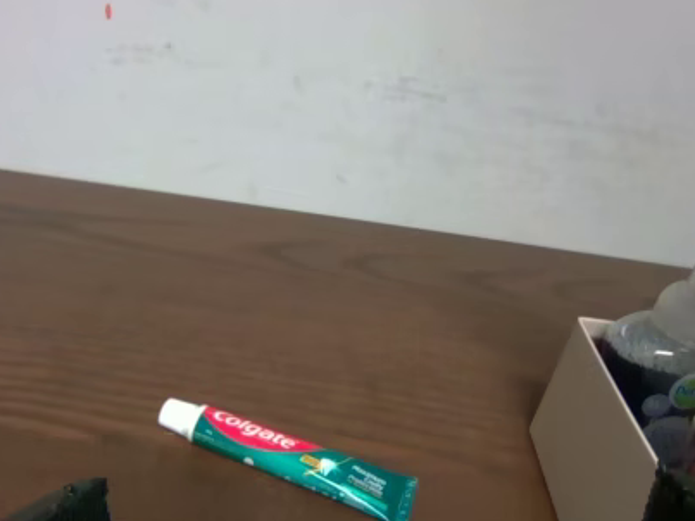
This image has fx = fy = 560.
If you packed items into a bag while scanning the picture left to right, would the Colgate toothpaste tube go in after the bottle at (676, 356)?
No
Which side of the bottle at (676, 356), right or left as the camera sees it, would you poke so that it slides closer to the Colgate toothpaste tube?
Right
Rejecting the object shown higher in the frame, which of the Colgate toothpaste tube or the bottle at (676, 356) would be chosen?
The Colgate toothpaste tube
